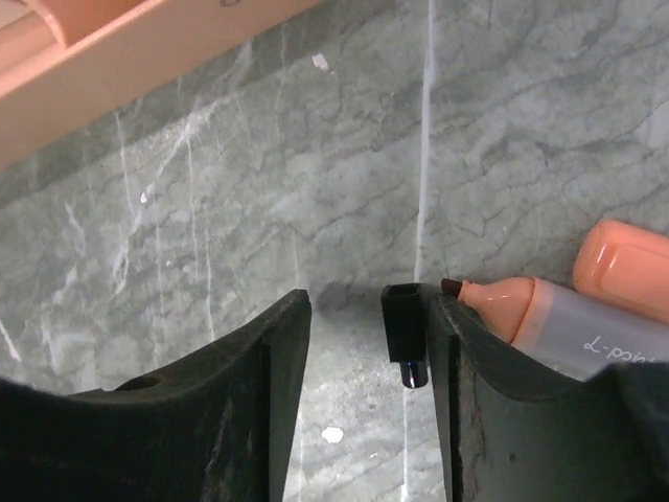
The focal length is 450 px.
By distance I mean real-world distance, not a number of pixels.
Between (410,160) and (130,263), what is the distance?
0.360 feet

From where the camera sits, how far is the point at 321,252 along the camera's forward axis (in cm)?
15.6

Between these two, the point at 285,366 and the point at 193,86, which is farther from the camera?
the point at 193,86

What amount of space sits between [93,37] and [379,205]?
0.087 metres

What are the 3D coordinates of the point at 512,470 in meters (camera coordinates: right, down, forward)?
(0.024, 0.029, 0.058)

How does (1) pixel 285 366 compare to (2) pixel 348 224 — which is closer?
(1) pixel 285 366

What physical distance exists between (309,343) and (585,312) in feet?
0.303

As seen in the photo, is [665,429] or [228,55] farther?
[228,55]

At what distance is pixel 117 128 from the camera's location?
0.165m

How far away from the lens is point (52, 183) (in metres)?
0.177

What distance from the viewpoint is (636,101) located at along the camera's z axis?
0.121 metres

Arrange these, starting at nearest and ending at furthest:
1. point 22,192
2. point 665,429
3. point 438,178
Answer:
1. point 665,429
2. point 438,178
3. point 22,192

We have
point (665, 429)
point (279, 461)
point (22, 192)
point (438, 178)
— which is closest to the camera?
point (665, 429)

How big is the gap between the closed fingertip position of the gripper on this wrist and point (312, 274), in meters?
0.023

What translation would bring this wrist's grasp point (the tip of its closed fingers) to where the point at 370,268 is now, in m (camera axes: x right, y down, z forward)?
(0.001, -0.012, 0.004)

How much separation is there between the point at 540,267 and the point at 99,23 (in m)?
0.142

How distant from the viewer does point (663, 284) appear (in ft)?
0.377

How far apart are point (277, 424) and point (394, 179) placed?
0.261 feet

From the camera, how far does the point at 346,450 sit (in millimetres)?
171

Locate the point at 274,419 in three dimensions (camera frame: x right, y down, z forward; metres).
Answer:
(-0.014, 0.040, 0.110)

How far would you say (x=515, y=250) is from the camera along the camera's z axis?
139 mm

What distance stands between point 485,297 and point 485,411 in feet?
0.238

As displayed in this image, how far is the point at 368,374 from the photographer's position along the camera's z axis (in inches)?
6.37

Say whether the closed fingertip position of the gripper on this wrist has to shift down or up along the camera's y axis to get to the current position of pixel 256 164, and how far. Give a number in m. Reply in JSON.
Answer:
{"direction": "up", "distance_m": 0.047}

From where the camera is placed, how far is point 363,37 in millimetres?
137

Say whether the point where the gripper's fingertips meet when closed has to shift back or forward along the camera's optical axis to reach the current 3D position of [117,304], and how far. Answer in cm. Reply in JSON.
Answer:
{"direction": "forward", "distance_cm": 3.3}

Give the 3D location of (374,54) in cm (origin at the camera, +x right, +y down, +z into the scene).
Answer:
(1.3, -6.0, 13.7)
